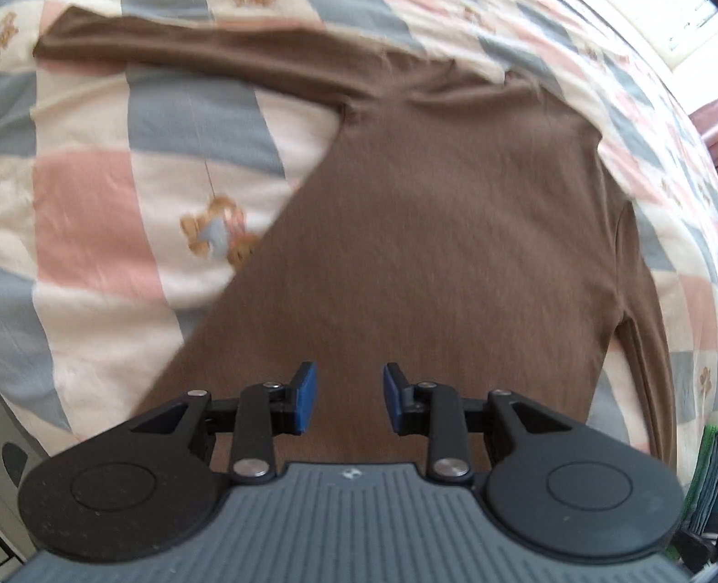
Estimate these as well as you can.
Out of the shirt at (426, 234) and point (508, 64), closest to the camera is the shirt at (426, 234).
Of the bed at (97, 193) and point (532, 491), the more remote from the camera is the bed at (97, 193).
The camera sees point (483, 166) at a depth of 310mm.
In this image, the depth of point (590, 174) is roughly 358mm.
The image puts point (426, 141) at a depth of 298mm.
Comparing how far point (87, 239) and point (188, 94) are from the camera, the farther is point (188, 94).
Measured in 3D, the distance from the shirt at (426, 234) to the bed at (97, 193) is 273mm.
